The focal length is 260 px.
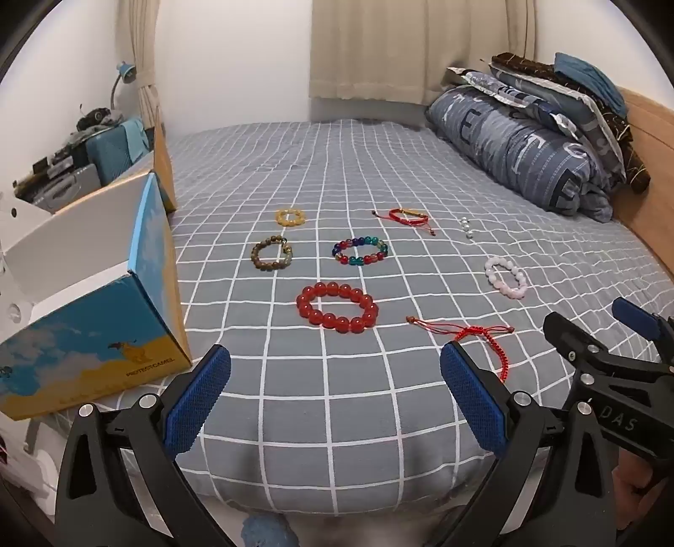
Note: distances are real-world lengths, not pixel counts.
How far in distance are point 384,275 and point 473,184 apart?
56.0 centimetres

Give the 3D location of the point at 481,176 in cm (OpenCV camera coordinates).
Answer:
(49.9, -33.9, 73.3)

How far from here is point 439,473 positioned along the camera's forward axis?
13.3 cm

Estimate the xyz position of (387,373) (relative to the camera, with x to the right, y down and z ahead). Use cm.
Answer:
(4.2, 7.8, 19.5)

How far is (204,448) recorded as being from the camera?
14.6 cm

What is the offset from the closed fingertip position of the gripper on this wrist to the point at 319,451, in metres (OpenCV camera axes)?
(-0.011, 0.087, 0.020)

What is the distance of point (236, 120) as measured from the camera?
109.6cm

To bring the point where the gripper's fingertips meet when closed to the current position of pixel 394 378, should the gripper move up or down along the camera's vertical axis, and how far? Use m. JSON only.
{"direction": "down", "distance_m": 0.046}

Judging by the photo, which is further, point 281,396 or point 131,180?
point 131,180

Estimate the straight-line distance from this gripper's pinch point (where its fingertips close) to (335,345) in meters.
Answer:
0.093

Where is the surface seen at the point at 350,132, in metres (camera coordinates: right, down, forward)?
(0.067, -0.632, 1.011)

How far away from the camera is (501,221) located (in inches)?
16.94

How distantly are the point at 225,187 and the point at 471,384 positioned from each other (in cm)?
64.2

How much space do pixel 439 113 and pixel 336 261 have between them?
1.080 m

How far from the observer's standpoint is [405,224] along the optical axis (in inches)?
15.81

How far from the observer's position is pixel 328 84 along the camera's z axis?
3.040 feet

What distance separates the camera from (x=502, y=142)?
2.001ft

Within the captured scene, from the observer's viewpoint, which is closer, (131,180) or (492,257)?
(131,180)

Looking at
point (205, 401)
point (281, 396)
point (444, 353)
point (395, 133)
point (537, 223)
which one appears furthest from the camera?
point (395, 133)

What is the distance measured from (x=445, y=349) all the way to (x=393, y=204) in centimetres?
41.1

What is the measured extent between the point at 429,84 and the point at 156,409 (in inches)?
54.41

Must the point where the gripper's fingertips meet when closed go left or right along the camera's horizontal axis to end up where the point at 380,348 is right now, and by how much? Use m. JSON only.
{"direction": "right", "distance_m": 0.039}

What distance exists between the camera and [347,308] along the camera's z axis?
262 millimetres

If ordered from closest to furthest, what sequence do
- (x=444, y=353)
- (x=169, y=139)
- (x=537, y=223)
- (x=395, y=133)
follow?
1. (x=444, y=353)
2. (x=537, y=223)
3. (x=395, y=133)
4. (x=169, y=139)

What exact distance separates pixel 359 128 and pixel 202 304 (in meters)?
1.081

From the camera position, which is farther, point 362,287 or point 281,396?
point 362,287

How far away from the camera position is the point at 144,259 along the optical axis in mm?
159
